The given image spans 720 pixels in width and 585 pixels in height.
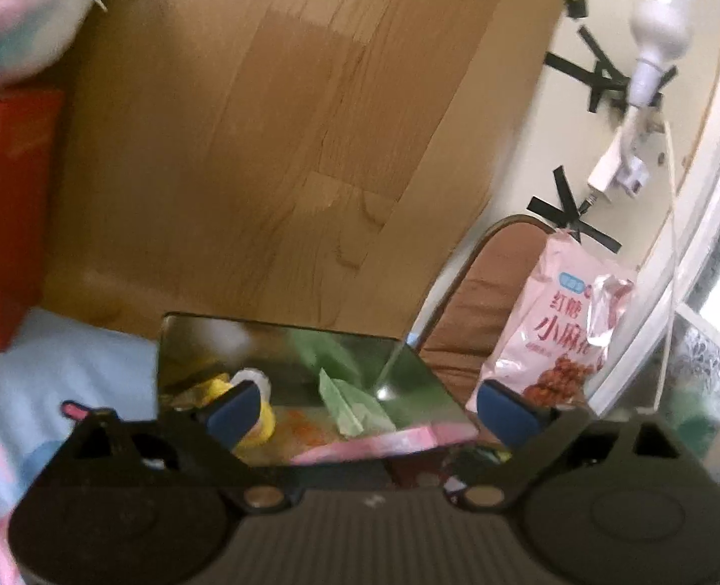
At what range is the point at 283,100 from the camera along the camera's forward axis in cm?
26.4

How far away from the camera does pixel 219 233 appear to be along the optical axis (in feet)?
1.02

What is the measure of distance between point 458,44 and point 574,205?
9.87 inches

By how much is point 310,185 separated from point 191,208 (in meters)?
0.10

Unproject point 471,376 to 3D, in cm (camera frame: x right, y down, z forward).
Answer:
(14.0, 10.6, 44.8)

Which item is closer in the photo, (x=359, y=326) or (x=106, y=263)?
(x=106, y=263)

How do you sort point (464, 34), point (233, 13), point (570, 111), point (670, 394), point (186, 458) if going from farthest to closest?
point (670, 394)
point (570, 111)
point (464, 34)
point (233, 13)
point (186, 458)

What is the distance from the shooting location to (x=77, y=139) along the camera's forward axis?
22.8 centimetres

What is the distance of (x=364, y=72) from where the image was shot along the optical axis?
0.866 ft

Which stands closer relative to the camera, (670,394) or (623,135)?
(623,135)

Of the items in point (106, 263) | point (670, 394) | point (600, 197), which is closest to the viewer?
point (106, 263)

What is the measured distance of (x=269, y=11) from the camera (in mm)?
222

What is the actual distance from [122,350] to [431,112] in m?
0.33

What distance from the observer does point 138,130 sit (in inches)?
9.64

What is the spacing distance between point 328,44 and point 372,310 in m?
0.27

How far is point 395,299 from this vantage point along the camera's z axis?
40.3 centimetres

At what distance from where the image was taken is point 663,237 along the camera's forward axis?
1.567 ft

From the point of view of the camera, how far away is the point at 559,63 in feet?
1.01

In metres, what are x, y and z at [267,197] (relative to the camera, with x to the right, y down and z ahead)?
(-0.079, -0.081, 0.306)

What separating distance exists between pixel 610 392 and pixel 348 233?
1.869 feet

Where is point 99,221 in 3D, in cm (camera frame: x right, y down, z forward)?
(-23.1, -6.4, 26.8)

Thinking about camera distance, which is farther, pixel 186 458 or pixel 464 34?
pixel 464 34

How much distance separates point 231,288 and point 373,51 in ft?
0.81
